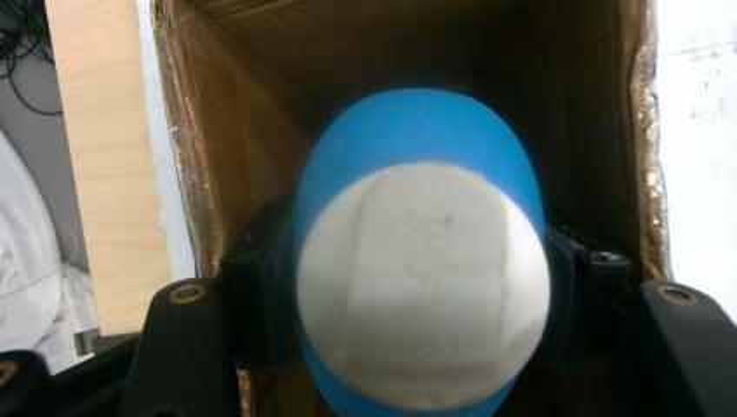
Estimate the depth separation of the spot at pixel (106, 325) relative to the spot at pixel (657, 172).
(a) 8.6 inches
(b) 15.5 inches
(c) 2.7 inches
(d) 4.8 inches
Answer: (a)
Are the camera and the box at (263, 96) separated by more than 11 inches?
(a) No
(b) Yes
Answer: (a)
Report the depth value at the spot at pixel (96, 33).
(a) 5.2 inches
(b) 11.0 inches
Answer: (b)
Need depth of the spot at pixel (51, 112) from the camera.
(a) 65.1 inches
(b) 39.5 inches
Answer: (b)
